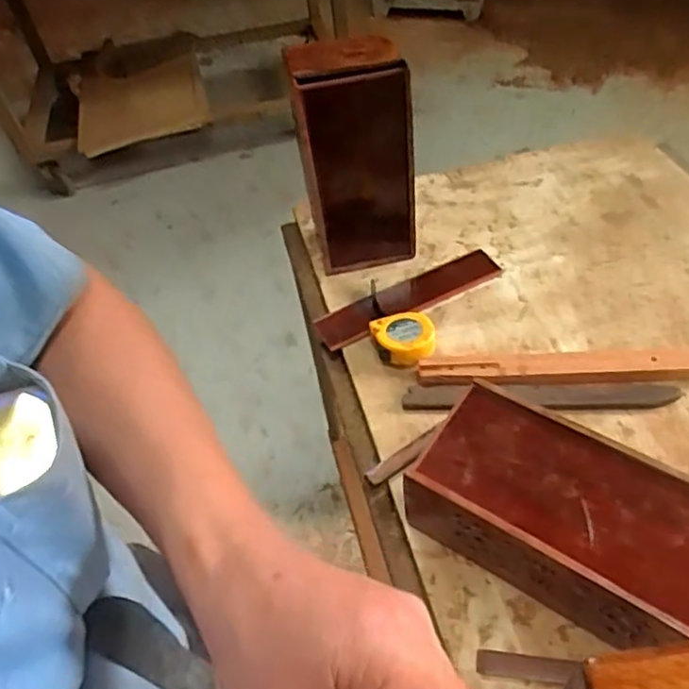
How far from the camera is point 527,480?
527 mm

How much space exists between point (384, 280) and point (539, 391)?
10.28 inches

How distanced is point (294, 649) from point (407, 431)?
0.45 meters

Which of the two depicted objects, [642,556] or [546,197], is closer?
[642,556]

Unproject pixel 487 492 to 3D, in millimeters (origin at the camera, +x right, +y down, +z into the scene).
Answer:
(121, 123, 526)

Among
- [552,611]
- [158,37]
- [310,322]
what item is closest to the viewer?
[552,611]

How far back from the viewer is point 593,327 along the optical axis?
0.76m

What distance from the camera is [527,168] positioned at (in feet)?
3.26

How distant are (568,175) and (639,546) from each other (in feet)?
2.21

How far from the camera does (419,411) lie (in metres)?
0.68

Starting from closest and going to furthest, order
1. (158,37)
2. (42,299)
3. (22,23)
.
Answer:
(42,299) → (22,23) → (158,37)

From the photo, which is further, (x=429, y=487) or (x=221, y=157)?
(x=221, y=157)

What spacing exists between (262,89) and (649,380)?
6.946 ft

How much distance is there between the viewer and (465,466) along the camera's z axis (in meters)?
0.54

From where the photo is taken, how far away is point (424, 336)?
0.71 m

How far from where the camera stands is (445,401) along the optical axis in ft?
2.24

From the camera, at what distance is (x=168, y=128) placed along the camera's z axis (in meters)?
2.33

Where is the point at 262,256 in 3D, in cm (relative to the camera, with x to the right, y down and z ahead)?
(-24.0, -26.8, 194.1)

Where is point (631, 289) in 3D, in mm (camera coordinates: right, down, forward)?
(372, -72, 793)

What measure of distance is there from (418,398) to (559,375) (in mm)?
156

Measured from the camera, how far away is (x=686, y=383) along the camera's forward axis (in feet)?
2.25

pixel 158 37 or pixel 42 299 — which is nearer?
pixel 42 299

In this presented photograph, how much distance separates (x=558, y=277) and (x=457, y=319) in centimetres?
15.6
